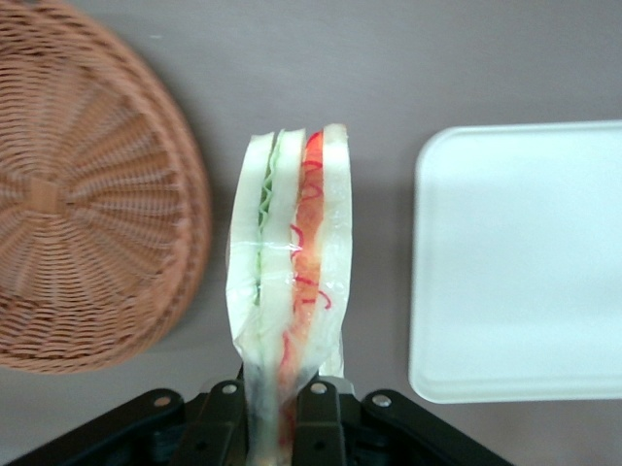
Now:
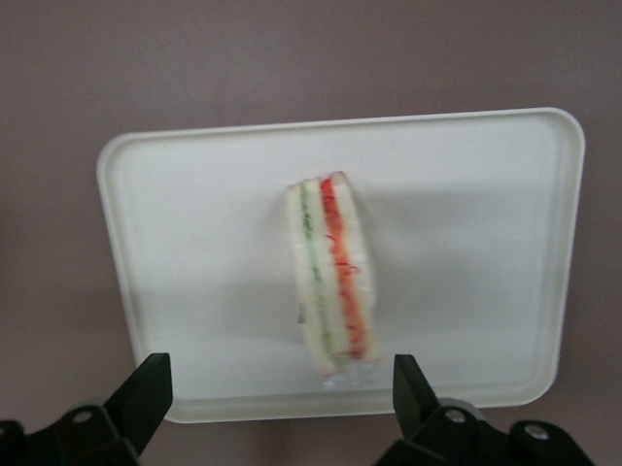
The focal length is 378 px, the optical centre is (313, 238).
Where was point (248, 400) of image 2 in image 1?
[495, 381]
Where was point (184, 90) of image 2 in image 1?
[504, 84]
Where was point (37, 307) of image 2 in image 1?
hidden
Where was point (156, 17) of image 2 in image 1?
[495, 12]
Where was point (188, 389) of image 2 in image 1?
[440, 370]
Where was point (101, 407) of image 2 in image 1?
on the gripper
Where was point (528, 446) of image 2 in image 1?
on the gripper
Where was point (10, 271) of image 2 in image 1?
hidden
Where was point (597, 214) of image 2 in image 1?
out of view
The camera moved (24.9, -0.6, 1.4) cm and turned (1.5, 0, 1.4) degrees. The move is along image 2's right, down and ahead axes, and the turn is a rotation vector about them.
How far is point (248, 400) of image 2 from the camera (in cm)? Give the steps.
Same point in image 1: (495, 381)
Lens distortion: small
Corrected for the turn = (495, 381) rotated by (-1.5, 0, -1.4) degrees = (500, 388)
Disparity in x = 500 - 248 = 252 px
Pixels from centre = 500 - 313 = 187 px
Depth = (focal length * move right - pixels from centre * move ahead) / disparity = (378 * 24.9 - 187 * 1.4) / 252 = (9412.2 - 261.8) / 252 = 9150.4 / 252 = 36.3 cm
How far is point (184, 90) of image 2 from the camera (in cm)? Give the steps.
Same point in image 1: (504, 84)
Lens distortion: small
Corrected for the turn = (504, 84) rotated by (-1.5, 0, -1.4) degrees = (498, 91)
Disparity in x = 498 - 184 = 314 px
Pixels from centre = 498 - 313 = 185 px
Depth = (focal length * move right - pixels from centre * move ahead) / disparity = (378 * 24.9 - 185 * 1.4) / 314 = (9412.2 - 259) / 314 = 9153.2 / 314 = 29.2 cm
